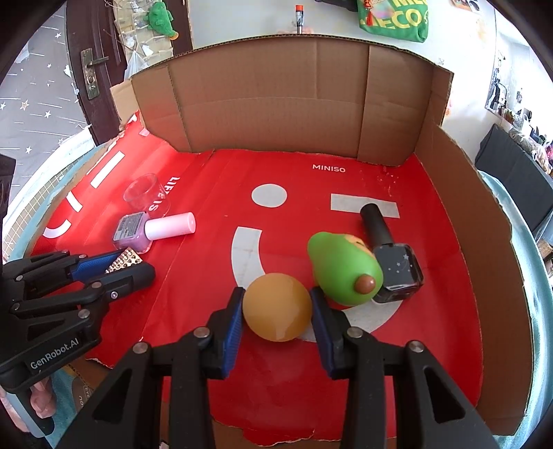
the green avocado toy @ (346, 270) width, estimated (cm):
3.1
the orange ball @ (277, 304) distance from lens (cm):
10.5
line length the orange ball @ (277, 304) to the green avocado toy @ (346, 270) (cm):
3.9
